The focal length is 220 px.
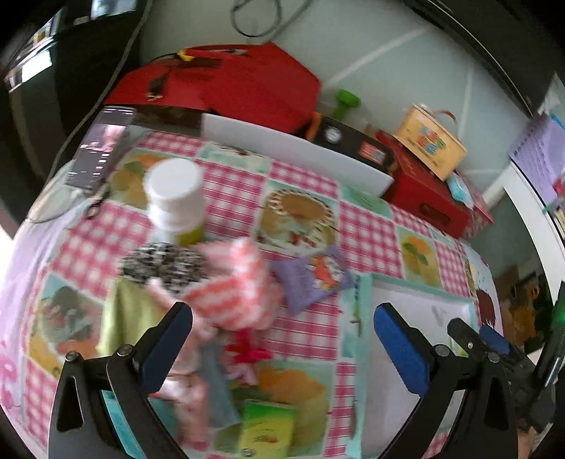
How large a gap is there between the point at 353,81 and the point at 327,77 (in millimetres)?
77

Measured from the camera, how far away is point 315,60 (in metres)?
0.445

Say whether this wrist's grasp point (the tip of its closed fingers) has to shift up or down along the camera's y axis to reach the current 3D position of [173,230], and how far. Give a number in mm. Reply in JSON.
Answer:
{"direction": "up", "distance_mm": 46}

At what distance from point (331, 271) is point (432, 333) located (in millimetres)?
209

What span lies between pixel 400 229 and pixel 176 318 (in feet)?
1.278

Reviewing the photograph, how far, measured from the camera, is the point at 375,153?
0.380m

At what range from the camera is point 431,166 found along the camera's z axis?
1.580 ft

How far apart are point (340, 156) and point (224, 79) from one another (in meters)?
0.262

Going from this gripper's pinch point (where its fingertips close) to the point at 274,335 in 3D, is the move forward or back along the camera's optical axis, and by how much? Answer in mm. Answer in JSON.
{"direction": "forward", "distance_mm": 78}

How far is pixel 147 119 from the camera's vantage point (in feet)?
1.470

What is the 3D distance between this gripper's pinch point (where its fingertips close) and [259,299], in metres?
0.061

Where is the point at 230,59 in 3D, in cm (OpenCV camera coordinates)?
(-9.1, -32.8, 27.6)

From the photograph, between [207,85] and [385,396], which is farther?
[207,85]

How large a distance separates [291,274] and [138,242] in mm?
183

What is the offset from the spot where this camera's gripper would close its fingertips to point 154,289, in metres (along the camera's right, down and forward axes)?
(-0.098, 0.001, 0.013)

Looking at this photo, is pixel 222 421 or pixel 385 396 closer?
pixel 222 421

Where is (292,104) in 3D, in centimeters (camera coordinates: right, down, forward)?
(1.9, -24.4, 32.6)

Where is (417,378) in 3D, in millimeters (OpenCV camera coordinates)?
(52, 52, 58)

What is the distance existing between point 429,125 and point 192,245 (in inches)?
24.72

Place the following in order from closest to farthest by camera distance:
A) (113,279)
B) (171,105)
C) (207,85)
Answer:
(113,279), (207,85), (171,105)

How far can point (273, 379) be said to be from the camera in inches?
7.21

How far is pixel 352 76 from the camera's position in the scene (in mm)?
464

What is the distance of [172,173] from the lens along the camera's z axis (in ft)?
0.519

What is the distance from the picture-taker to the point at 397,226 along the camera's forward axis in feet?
1.185

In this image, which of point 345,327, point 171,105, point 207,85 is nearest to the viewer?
point 345,327

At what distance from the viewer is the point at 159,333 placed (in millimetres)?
73

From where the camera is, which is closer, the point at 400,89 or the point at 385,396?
the point at 385,396
